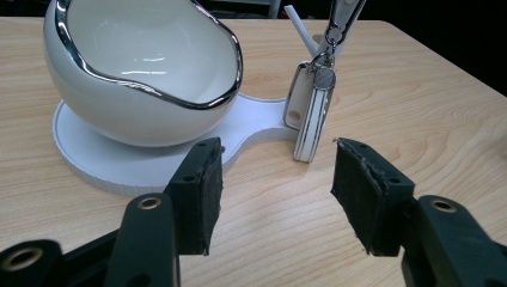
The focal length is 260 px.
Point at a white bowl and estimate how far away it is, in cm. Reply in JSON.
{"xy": [145, 60], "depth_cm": 23.3}
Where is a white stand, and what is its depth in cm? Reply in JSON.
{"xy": [129, 170], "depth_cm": 19.9}
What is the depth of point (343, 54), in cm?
44.3
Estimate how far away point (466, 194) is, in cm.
27.0
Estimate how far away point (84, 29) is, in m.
0.19
